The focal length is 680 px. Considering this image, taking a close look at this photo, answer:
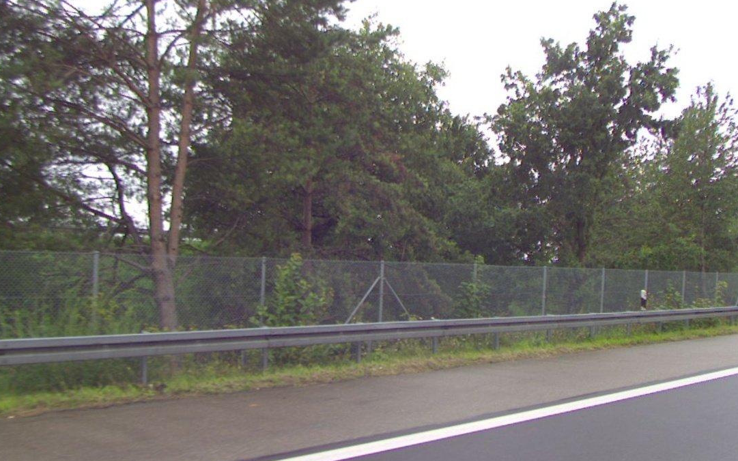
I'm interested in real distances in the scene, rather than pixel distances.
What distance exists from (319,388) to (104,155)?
7124mm

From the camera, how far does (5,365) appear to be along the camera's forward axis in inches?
325

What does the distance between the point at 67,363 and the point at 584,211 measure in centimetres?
1939

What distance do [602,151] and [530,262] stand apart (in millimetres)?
4585

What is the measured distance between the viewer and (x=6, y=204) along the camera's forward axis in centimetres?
1230

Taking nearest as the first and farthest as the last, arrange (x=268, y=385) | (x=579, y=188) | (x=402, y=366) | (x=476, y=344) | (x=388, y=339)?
(x=268, y=385) < (x=402, y=366) < (x=388, y=339) < (x=476, y=344) < (x=579, y=188)

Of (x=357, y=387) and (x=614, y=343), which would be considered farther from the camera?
(x=614, y=343)

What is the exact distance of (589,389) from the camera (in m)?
9.52

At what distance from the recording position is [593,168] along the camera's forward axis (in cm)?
2466

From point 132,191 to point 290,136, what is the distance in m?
4.81

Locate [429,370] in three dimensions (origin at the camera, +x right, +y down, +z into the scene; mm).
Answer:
(1030, 2294, 11379)

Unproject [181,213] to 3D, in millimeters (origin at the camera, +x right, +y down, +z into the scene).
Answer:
(-4655, -393, 16841)

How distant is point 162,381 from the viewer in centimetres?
932

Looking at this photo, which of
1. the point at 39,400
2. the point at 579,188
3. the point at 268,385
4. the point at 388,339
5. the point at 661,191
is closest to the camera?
the point at 39,400

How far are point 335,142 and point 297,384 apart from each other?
7.14 meters

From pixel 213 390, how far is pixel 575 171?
17.9m

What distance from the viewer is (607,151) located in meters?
24.1

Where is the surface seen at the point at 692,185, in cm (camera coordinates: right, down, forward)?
(1507, -199, 3211)

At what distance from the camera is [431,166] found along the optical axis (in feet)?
88.1

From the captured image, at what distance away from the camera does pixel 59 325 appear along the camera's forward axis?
354 inches

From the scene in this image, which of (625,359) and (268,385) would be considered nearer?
(268,385)

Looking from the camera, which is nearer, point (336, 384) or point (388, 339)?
point (336, 384)

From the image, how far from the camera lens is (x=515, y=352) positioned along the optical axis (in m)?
13.7
